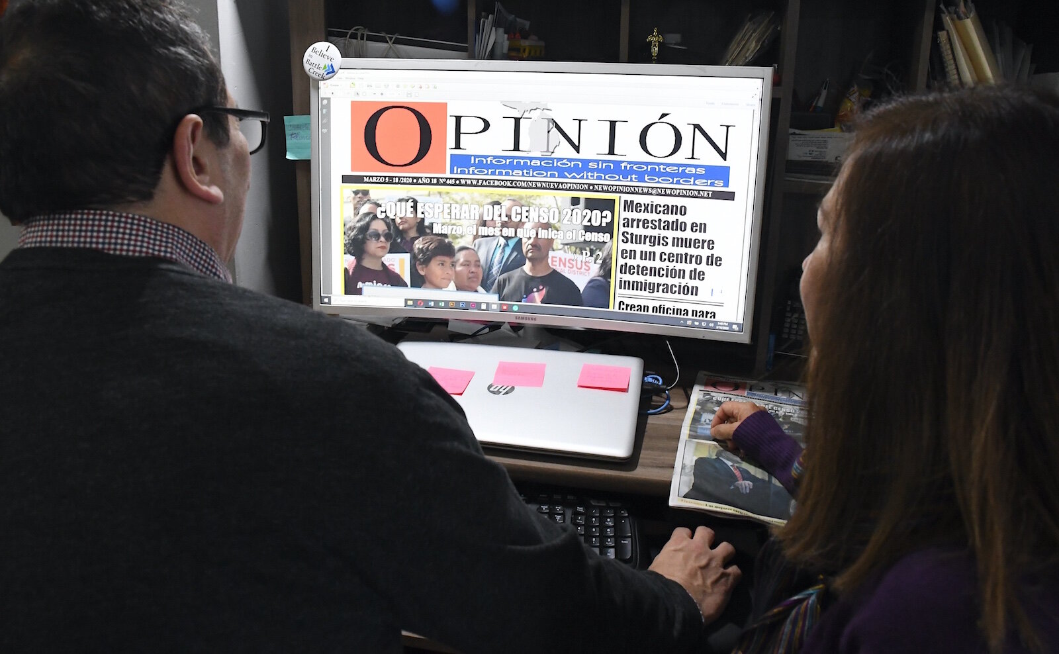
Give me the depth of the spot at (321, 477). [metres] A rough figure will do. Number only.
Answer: 0.78
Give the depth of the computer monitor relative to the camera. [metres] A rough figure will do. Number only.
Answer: 1.27
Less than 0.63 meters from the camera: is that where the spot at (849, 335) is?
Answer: No.
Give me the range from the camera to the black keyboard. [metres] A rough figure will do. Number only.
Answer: 1.11
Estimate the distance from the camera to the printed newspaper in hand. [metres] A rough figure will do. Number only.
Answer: 1.13
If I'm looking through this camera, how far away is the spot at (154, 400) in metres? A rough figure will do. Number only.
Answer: 0.77
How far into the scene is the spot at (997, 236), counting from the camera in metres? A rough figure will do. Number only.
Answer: 0.76
